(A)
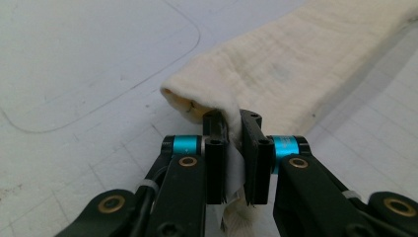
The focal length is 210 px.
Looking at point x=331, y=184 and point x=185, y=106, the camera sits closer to point x=331, y=184.
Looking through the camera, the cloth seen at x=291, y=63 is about 146 millimetres away.
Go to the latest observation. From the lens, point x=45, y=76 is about 145 millimetres away.
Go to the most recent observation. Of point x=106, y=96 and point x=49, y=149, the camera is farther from point x=106, y=96.
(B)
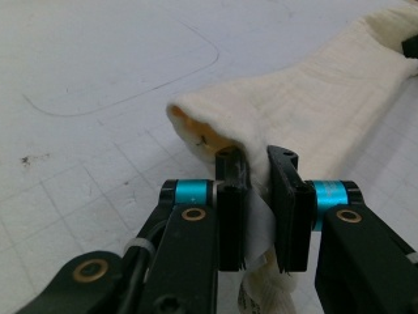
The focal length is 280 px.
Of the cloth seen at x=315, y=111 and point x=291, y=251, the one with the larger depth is the cloth seen at x=315, y=111.
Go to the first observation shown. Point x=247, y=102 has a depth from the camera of 123 millimetres.
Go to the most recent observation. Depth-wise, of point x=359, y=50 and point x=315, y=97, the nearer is point x=315, y=97.
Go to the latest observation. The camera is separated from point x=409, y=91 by 227 millimetres.
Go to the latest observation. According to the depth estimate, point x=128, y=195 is 139 millimetres from the camera.
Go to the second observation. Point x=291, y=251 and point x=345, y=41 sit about 237 millimetres from each other.
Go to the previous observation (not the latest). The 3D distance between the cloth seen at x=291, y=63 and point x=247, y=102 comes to 50 millimetres.
